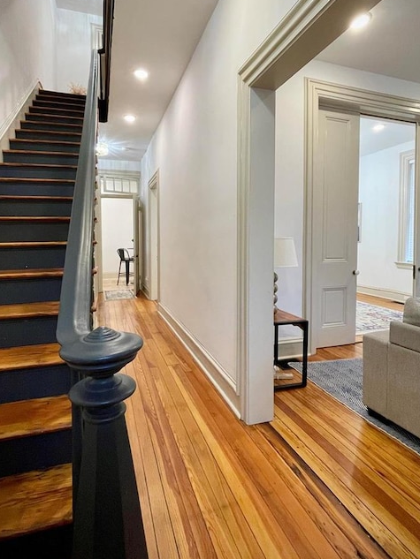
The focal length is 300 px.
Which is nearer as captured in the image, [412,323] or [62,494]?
[62,494]

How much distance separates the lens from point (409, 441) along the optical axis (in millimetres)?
1920

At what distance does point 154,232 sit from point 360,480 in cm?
448

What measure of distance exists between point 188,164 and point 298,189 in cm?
116

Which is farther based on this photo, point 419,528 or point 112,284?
point 112,284

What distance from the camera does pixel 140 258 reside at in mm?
6650

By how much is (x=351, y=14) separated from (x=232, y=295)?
1.62m

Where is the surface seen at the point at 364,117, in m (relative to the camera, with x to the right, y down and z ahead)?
(1.74, -1.85, 3.29)

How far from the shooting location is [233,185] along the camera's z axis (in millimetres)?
2035

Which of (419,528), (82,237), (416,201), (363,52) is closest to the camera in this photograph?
(82,237)

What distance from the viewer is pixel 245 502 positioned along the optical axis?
4.89ft

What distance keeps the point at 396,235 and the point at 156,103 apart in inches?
199

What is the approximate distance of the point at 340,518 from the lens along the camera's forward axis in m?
1.42

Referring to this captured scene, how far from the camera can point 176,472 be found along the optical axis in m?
1.66

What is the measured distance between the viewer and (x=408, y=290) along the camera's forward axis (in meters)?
5.70

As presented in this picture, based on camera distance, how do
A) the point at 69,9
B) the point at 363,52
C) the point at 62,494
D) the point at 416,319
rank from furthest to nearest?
the point at 69,9 → the point at 363,52 → the point at 416,319 → the point at 62,494

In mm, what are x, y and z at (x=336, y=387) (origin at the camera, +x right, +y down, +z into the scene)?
(1006, 843, 2556)

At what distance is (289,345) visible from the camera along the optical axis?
3061 mm

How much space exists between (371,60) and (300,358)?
298 cm

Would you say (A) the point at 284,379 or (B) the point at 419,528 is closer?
(B) the point at 419,528

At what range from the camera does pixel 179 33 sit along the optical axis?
250 cm

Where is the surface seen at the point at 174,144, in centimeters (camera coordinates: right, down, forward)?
(-45, -172, 364)

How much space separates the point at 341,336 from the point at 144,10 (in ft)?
11.8
